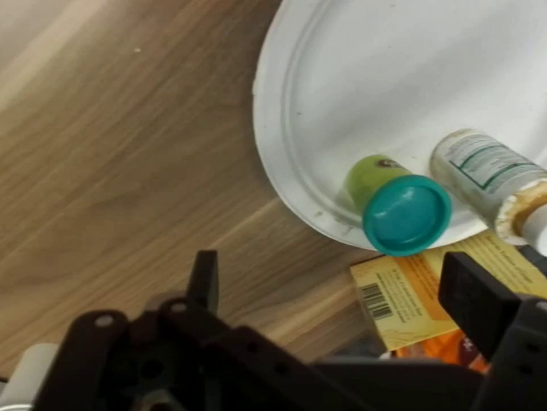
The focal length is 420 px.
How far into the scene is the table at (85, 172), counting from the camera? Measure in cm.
About 25.8 cm from the camera.
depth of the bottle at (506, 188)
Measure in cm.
22.3 cm from the camera.
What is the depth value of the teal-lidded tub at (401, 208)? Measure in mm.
Estimated at 240 mm.
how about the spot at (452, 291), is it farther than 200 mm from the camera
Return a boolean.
False
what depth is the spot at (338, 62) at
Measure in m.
Looks like 0.243 m.
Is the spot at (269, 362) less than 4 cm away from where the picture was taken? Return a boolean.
False
